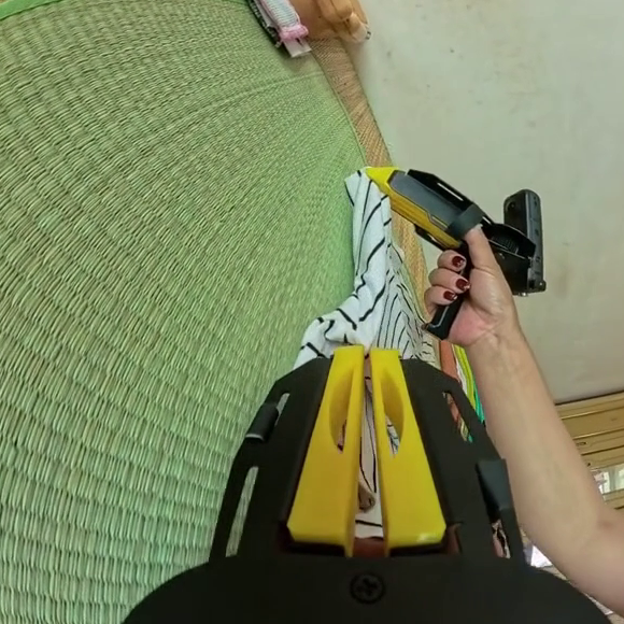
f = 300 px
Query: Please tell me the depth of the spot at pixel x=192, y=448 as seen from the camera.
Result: Relative to the camera, the spot at pixel x=192, y=448 sits at a depth of 11.0 centimeters.
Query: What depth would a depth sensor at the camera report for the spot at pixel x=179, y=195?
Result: In camera coordinates, the spot at pixel x=179, y=195 has a depth of 13.7 centimeters.
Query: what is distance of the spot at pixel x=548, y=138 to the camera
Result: The photo places the spot at pixel x=548, y=138 at a depth of 57.5 centimeters.
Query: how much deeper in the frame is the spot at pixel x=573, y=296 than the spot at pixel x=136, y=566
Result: Measured from the camera, the spot at pixel x=573, y=296 sits behind the spot at pixel x=136, y=566 by 84.3 centimeters.
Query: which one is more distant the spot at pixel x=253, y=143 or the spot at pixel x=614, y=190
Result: Of the spot at pixel x=253, y=143 and the spot at pixel x=614, y=190, the camera is farther from the spot at pixel x=614, y=190.
